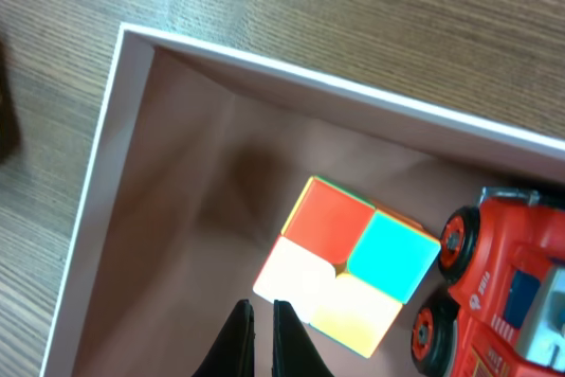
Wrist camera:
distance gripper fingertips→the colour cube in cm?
4.2 centimeters.

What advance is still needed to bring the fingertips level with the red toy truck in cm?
0.7 centimeters.

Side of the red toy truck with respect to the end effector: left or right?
Right.

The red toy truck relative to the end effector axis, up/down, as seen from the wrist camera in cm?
1.1 centimeters down.

